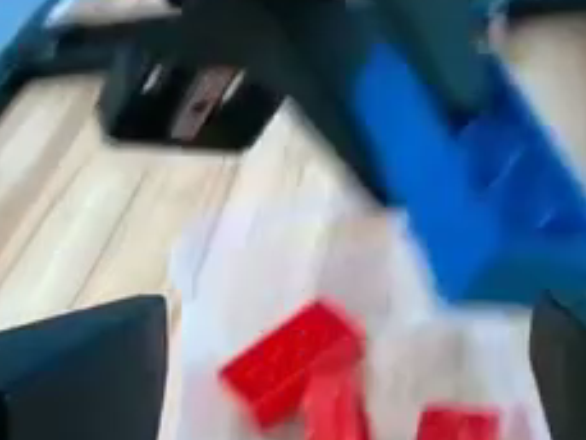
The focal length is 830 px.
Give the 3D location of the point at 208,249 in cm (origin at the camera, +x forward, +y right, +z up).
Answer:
(50.4, -5.2, -1.7)

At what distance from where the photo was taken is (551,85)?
0.55 meters

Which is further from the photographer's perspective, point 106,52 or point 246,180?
point 106,52

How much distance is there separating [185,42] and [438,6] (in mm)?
79

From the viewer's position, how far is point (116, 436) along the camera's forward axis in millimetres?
84

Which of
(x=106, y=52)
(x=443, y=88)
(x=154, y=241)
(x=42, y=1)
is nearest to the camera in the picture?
(x=443, y=88)

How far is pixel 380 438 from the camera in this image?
1.226ft

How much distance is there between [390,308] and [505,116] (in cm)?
26.7

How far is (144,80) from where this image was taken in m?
0.24

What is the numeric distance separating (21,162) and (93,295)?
0.19 m

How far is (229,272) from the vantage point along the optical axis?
483mm

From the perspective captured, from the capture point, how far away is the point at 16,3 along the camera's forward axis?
3241 mm

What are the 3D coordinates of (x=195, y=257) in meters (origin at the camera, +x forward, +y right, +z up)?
(0.501, -0.059, -0.022)

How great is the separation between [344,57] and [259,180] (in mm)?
333

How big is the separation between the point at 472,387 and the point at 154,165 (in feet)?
0.98

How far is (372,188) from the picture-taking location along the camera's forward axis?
193 mm

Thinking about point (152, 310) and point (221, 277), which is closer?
point (152, 310)

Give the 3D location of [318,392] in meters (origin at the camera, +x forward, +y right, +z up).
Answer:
(0.357, 0.011, -0.073)

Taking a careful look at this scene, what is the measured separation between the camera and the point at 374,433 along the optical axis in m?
0.38

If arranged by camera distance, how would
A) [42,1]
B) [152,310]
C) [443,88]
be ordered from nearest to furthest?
[152,310]
[443,88]
[42,1]

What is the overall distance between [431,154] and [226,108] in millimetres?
116

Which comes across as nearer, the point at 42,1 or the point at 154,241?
the point at 154,241

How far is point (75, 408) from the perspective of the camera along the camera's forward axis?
74mm
